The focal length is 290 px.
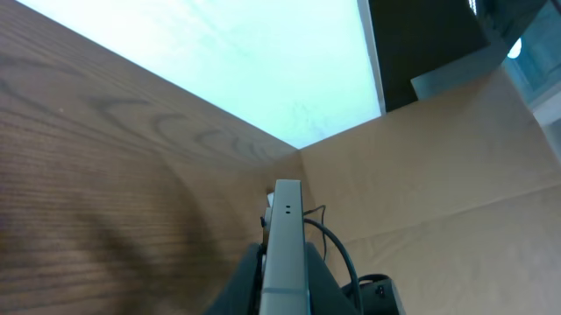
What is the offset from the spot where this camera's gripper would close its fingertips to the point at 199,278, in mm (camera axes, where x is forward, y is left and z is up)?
(323, 122, -145)

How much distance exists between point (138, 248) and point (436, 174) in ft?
3.05

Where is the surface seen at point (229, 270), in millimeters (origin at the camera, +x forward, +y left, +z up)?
(491, 93, -196)

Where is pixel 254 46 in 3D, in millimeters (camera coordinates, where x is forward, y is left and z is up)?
(507, 50, 198)

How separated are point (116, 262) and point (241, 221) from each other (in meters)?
0.29

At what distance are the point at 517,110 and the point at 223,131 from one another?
918mm

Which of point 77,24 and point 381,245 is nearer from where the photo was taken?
point 77,24

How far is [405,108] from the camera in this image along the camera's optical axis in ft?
3.38

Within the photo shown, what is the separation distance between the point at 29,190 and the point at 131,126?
0.16m

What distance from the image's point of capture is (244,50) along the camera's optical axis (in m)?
0.51

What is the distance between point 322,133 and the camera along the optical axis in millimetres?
1079

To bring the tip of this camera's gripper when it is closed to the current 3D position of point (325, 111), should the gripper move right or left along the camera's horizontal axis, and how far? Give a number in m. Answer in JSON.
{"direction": "right", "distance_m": 0.133}

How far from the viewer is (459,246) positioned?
0.91 m

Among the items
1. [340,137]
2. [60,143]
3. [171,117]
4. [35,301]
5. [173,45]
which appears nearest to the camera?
[35,301]

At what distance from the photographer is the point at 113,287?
0.30 m

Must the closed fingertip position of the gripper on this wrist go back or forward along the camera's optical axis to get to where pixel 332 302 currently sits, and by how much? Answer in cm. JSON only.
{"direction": "back", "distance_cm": 3.6}

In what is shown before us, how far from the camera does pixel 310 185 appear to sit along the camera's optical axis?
114.0 centimetres

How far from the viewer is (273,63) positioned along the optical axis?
0.57 m

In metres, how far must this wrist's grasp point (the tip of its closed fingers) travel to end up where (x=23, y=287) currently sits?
0.27

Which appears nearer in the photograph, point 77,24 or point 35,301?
point 35,301

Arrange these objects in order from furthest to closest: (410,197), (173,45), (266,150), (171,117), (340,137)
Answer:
(340,137) > (410,197) > (266,150) > (171,117) > (173,45)

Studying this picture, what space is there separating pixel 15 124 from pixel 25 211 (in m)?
0.09

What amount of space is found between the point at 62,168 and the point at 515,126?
114.2 centimetres

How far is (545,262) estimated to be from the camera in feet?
2.69

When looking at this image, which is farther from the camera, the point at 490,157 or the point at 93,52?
the point at 490,157

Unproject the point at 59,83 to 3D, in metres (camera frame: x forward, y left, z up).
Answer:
(0.325, 0.258, 0.086)

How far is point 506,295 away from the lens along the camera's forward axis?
843 millimetres
